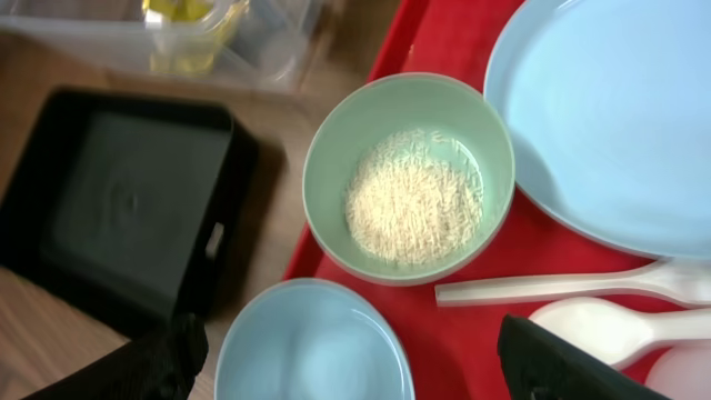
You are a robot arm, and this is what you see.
> What's the distance to pixel <424, 31> from the camera position?
a. 27.0 centimeters
b. 43.0 centimeters
c. 68.7 centimeters
d. 109.6 centimeters
a
> Distance of pixel <324, 297> from the lens?
a. 3.0 centimeters
b. 11.3 centimeters
c. 5.8 centimeters
d. 21.9 centimeters
d
> Please compute the straight-line distance between pixel <618, 193> and pixel <572, 125>.
a. 8.2 centimeters
b. 1.6 centimeters
c. 4.7 centimeters
d. 2.7 centimeters
c
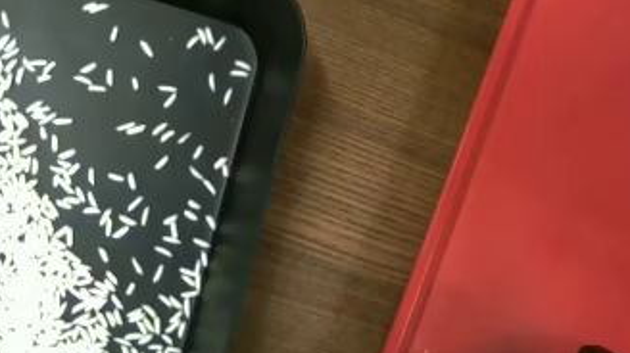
> What's the distance to pixel <10, 10> from the camera position?
a. 21.3 centimeters
b. 14.2 centimeters
a
> Distance of pixel <302, 52> from the lens?
a. 41.2 centimeters
b. 19.7 centimeters
b
> Please compute the straight-line distance between pixel <206, 18> and pixel <373, 261>.
a. 11.3 centimeters
b. 5.3 centimeters
a
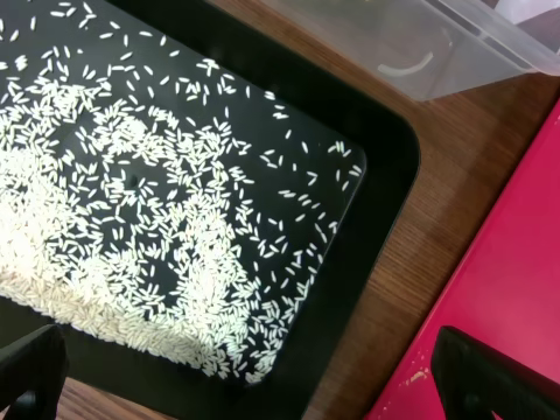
> What's the distance to pixel <365, 90> from the camera position?
a. 24.1 centimeters
b. 36.4 centimeters
a
> Distance of pixel <175, 144> from the lens?
a. 95.1 centimeters
b. 44.6 centimeters
c. 21.0 centimeters
c
> Please compute the straight-line distance between pixel <328, 317> and pixel <175, 144>.
a. 27.6 centimeters
b. 6.0 centimeters
c. 12.9 centimeters
c
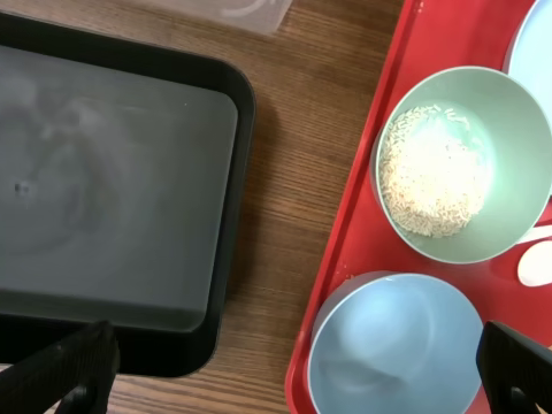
> What's the distance to pixel <165, 286> from the camera position?
a. 25.7 centimeters
b. 52.0 centimeters
a
> Distance of pixel <266, 368> from the lens?
a. 27.4 centimeters
b. 43.9 centimeters
a
> Please compute the straight-line distance between pixel <422, 316> and pixel <266, 368>.
a. 12.2 centimeters
b. 5.8 centimeters
c. 8.4 centimeters
d. 17.8 centimeters
a
